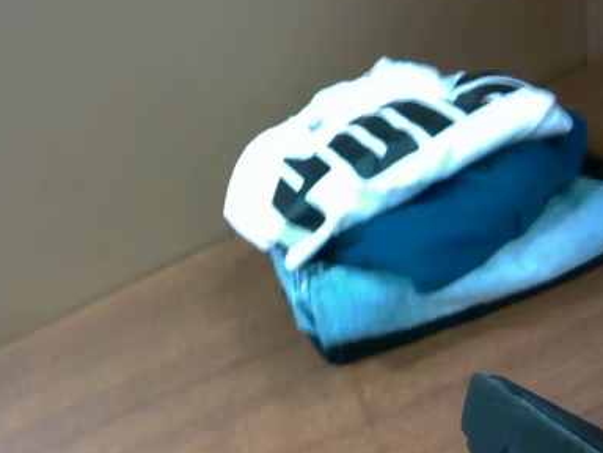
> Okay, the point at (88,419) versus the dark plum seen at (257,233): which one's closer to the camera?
This image doesn't seem to have a dark plum in it.
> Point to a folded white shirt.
(393,125)
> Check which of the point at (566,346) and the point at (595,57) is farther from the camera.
As for the point at (566,346) and the point at (595,57), the farther away is the point at (595,57).
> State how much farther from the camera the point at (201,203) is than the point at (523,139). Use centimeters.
Relative to the camera, the point at (201,203) is deeper than the point at (523,139) by 24.5 cm.
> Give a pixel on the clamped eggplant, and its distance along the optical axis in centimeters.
I can't spot any clamped eggplant.
